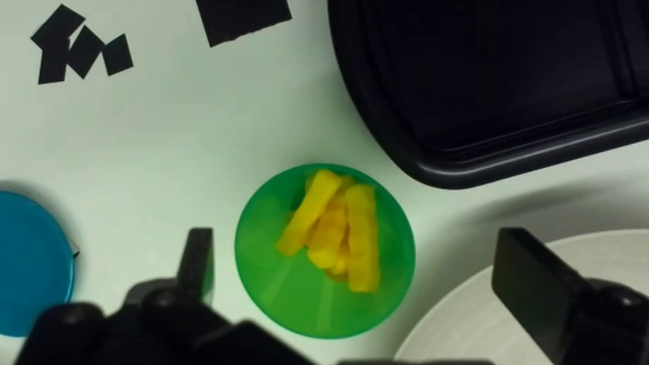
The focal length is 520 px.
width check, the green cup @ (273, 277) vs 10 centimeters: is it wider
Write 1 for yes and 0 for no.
0
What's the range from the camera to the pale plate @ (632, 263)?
The pale plate @ (632, 263) has a depth from the camera of 25.3 centimeters.
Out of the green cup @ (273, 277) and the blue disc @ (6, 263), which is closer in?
Between the green cup @ (273, 277) and the blue disc @ (6, 263), the one that comes first in depth is the green cup.
